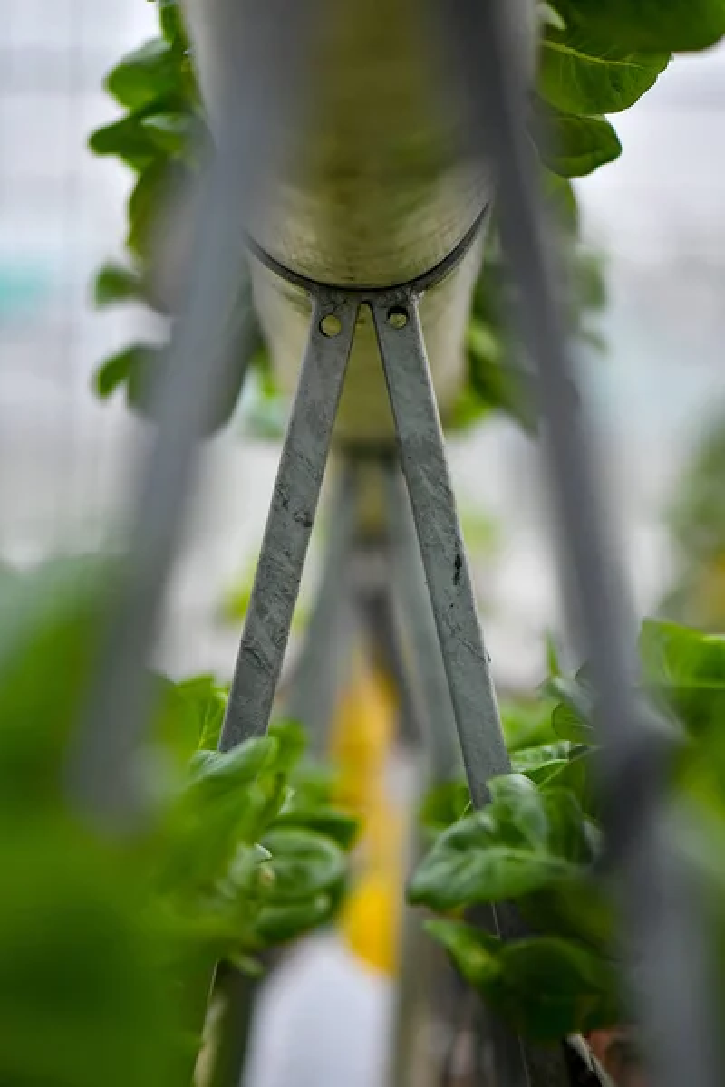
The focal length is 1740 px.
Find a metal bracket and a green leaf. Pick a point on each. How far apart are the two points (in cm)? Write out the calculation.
Metal bracket: pixel (423, 508), depth ≈ 99.0 cm
Green leaf: pixel (535, 981), depth ≈ 86.2 cm
Gap across the image ≈ 24.3 cm
Depth gap = 99.0 - 86.2 = 12.8 cm
Distance = √(gap across the image² + depth gap²) = √(24.3² + 12.8²) = 27.5 cm
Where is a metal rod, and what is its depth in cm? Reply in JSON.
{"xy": [441, 542], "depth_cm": 98.7}
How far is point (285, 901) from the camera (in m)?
1.099
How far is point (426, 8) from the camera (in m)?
0.741
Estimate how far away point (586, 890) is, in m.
0.839
